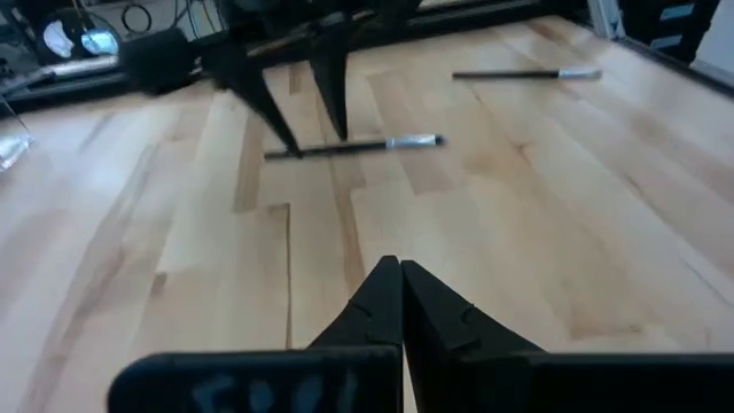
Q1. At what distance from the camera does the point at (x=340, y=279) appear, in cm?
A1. 21.3

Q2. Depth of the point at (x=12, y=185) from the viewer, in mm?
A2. 332

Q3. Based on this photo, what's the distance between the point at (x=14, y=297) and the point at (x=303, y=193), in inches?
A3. 7.6

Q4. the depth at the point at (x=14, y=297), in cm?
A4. 23.2

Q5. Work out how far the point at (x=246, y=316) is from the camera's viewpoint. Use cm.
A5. 20.2

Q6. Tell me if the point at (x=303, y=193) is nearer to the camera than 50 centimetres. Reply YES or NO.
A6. YES

